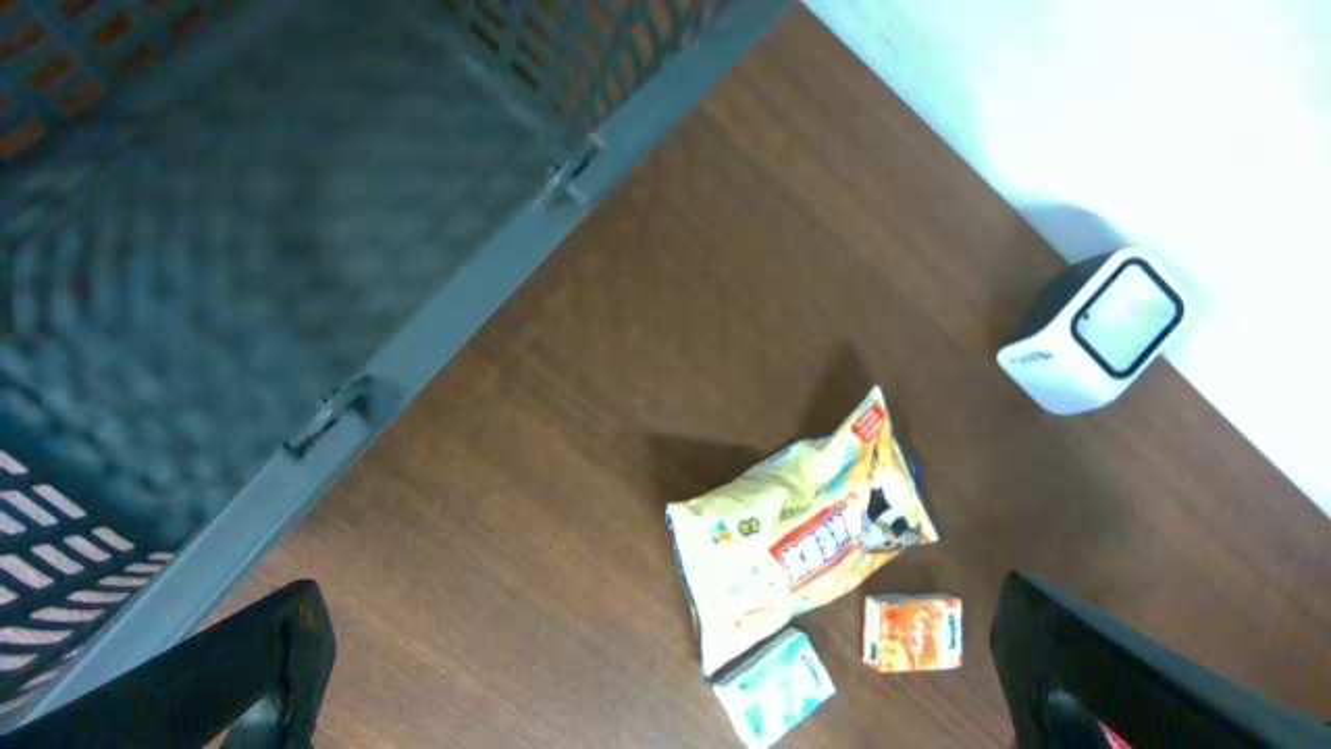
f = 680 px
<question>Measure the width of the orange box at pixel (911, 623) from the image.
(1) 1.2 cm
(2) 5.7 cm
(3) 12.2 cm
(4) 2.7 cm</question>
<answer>2</answer>
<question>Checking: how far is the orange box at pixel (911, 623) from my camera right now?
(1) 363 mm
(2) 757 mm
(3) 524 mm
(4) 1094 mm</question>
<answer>3</answer>
